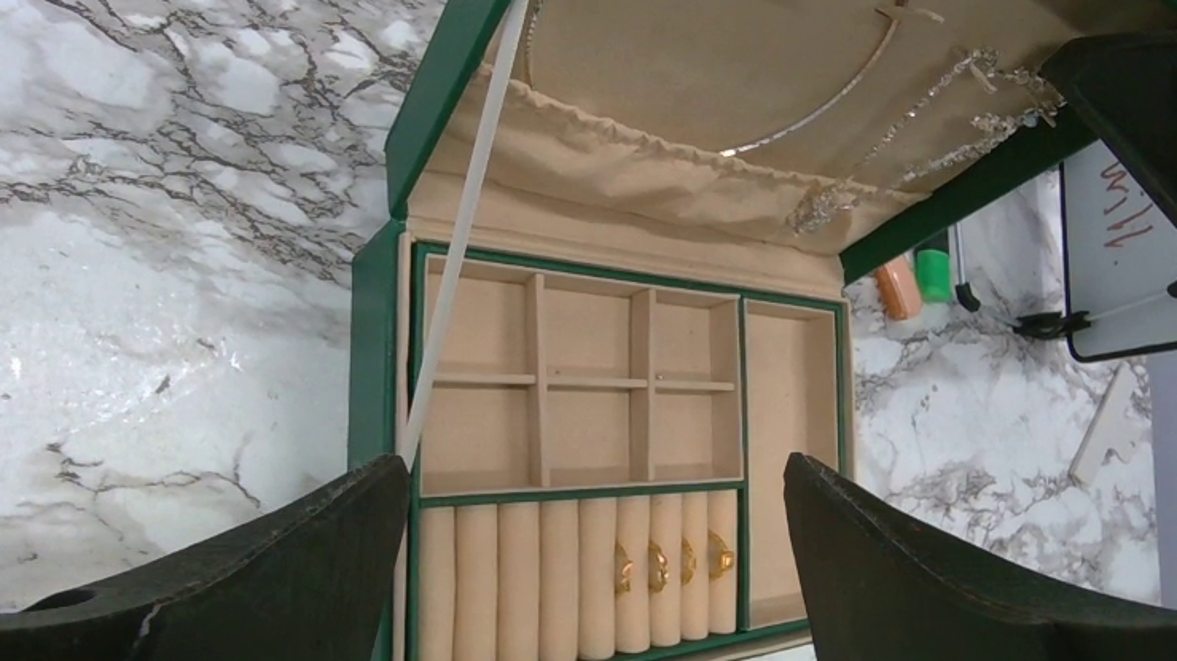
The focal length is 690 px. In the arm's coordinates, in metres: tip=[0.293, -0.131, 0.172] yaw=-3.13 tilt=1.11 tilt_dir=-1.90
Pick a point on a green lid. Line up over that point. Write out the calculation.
Green lid: at (932, 277)
Where the gripper would land: (433, 471)
Error right in the image ≈ 0.355 m
Error up in the image ≈ 0.133 m
Image right, in the arm's axes = (cos(yaw), sin(yaw)) = (cos(-3.13), sin(-3.13)) = (-1.000, -0.012)
Image up, in the arm's axes = (-sin(yaw), cos(yaw)) = (0.012, -1.000)
Move = error right · image right + error up · image up = 0.355 · (-1.000, -0.012) + 0.133 · (0.012, -1.000) = (-0.353, -0.137) m
Target = tip + move = (0.293, -0.131) + (-0.353, -0.137) = (-0.060, -0.268) m
Distance to move = √((-0.353)² + (-0.137)²) = 0.379 m
Already lined up (within 0.02 m)? 0.379 ≥ 0.02, so no
